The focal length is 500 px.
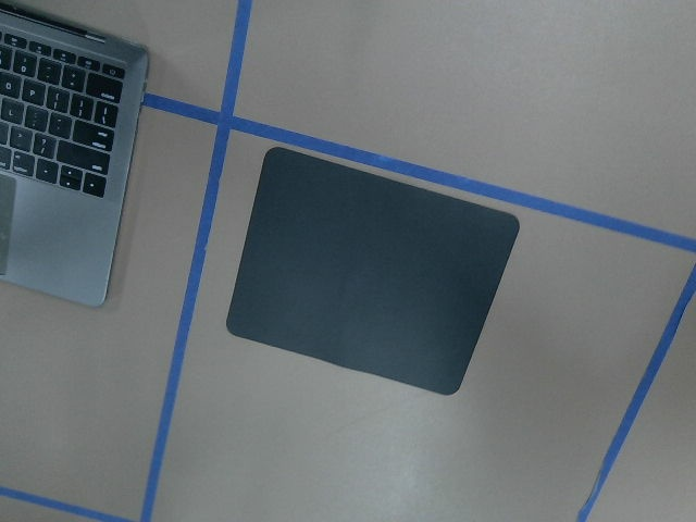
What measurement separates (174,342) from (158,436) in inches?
3.91

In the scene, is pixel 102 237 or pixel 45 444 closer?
pixel 102 237

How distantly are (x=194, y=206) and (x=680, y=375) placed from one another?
1.417 feet

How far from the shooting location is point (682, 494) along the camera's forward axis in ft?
1.493

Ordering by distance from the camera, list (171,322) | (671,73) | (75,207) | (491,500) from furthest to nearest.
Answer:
(491,500)
(171,322)
(75,207)
(671,73)

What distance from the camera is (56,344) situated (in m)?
0.444

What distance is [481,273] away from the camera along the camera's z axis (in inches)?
16.15

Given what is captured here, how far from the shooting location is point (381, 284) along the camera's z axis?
0.417m

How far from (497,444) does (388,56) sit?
1.124 feet

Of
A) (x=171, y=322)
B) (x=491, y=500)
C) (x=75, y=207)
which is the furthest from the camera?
(x=491, y=500)

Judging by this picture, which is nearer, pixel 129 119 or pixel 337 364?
pixel 129 119

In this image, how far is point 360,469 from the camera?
464 millimetres

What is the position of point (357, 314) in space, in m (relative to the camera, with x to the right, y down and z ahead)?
(0.008, 0.047, 0.425)

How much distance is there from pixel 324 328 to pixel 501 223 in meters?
0.170

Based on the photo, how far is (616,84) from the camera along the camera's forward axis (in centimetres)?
36.8

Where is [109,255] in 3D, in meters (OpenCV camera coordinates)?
(-0.197, -0.003, 0.412)

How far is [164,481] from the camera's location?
0.478 metres

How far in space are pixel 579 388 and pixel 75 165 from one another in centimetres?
45.5

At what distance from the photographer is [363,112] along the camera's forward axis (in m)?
0.382

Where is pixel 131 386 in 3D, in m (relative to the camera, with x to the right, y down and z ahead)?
(-0.196, 0.115, 0.453)

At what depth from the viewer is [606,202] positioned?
0.391 meters

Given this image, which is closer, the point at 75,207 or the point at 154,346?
the point at 75,207

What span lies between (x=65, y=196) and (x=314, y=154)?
203 millimetres
